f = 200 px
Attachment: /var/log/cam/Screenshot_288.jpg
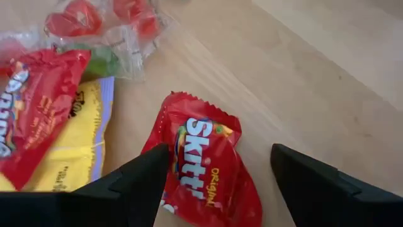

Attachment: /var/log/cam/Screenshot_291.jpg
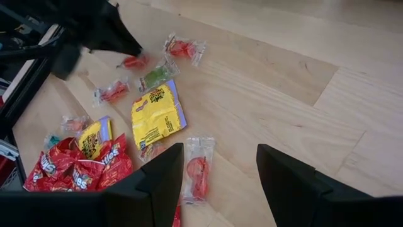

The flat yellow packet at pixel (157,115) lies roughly 18 centimeters from the fingertips.
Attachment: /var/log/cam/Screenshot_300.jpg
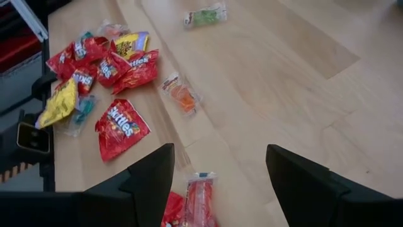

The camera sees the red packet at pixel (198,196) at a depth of 21 centimeters.
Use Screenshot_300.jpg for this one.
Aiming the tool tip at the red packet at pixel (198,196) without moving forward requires 1 centimeter to the left and 9 centimeters down.
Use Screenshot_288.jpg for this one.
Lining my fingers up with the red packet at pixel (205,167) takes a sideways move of 1 centimeter to the left.
